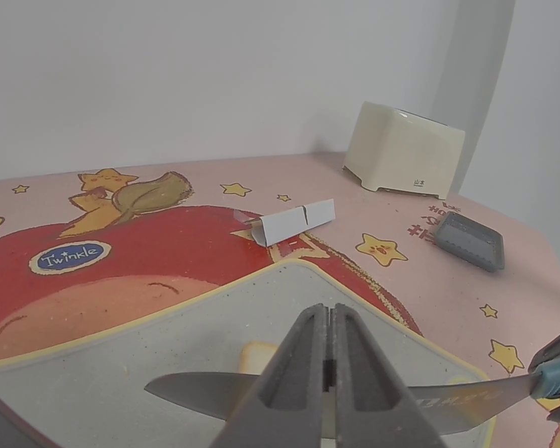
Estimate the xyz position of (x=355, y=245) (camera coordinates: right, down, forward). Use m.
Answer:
(0.084, 0.025, 0.291)

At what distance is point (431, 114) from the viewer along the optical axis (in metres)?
1.173

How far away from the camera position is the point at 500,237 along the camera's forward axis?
0.354m

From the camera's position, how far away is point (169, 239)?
0.774ft

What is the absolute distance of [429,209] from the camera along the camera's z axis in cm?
44.4

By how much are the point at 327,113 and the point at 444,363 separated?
0.574 m

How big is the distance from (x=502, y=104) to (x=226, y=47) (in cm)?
130.2

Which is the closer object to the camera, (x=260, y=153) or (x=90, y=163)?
(x=90, y=163)

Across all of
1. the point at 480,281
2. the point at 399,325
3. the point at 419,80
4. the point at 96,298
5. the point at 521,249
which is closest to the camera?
the point at 96,298

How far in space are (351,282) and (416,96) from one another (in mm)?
1086

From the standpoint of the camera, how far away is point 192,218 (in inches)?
10.75

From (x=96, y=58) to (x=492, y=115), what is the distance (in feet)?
4.805

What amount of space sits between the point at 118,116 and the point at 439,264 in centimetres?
44.0

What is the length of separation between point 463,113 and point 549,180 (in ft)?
1.871

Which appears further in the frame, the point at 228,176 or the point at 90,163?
the point at 228,176

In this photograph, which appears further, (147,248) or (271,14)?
(271,14)

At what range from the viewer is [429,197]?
1.666 feet

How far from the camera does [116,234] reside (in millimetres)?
222

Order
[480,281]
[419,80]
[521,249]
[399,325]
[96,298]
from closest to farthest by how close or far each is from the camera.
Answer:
[96,298] < [399,325] < [480,281] < [521,249] < [419,80]

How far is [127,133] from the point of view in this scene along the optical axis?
0.319 meters

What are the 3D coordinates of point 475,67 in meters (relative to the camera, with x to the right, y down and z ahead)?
(0.938, -0.734, 0.904)

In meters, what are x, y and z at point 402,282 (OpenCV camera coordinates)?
(0.118, 0.061, 0.243)

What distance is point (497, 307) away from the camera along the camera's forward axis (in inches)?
8.50
